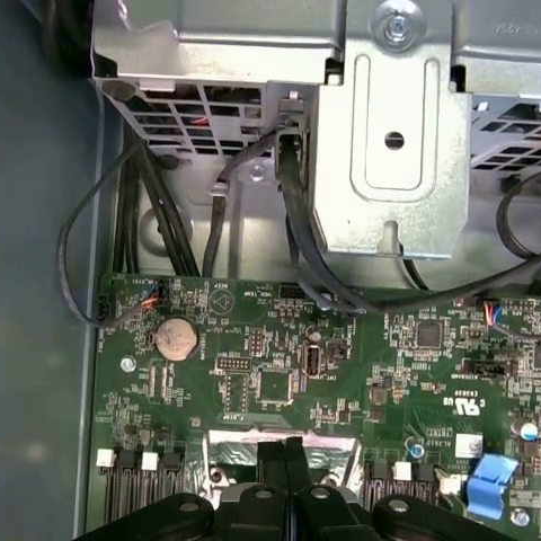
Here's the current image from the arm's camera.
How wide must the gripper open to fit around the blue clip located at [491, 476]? 1.6 centimetres or so.
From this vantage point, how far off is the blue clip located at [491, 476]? I'd say 21.2 centimetres.
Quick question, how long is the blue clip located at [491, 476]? Approximately 3.0 centimetres.
